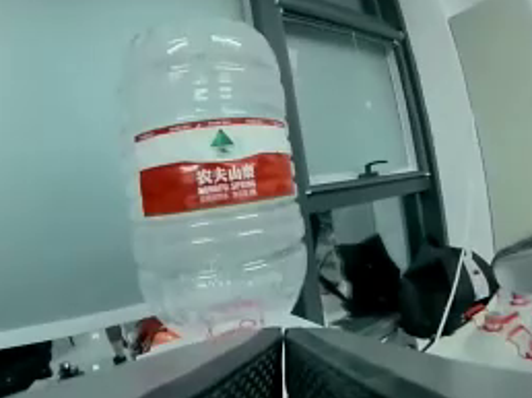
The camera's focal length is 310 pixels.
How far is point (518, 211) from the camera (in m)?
1.198
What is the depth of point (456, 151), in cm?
143.1
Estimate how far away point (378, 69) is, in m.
1.545
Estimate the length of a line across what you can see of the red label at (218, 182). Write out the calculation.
Physical size ~ 18.5 cm
Edge pixels: (141, 192), (292, 174)
Apparent size = sqrt((292 - 141)**2 + (192 - 174)**2) = 152 px
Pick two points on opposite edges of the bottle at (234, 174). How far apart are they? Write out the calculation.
Physical size ~ 19.8 cm
Edge pixels: (131, 189), (291, 167)
Apparent size = sqrt((291 - 131)**2 + (189 - 167)**2) = 162 px
